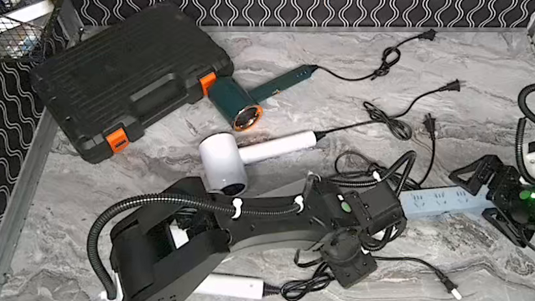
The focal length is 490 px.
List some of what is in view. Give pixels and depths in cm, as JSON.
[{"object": "green hair dryer", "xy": [241, 106], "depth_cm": 99.4}, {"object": "white items in basket", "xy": [25, 7], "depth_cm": 77.5}, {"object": "upper dryer black cable", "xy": [395, 123], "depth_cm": 103.7}, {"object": "green dryer black cable", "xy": [391, 55], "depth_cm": 117.4}]
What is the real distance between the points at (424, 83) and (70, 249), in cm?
81.1
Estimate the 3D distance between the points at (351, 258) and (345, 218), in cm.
15.1
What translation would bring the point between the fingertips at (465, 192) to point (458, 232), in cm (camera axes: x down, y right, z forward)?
9.7, 2.7, 10.3
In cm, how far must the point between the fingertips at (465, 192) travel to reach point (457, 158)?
21.2
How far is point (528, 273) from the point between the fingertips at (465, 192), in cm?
21.4
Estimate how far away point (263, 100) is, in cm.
108.1
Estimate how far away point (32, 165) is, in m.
1.04
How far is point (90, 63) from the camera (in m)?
1.07
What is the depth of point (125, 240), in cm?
50.5
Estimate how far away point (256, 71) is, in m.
1.15
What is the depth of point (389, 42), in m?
1.21
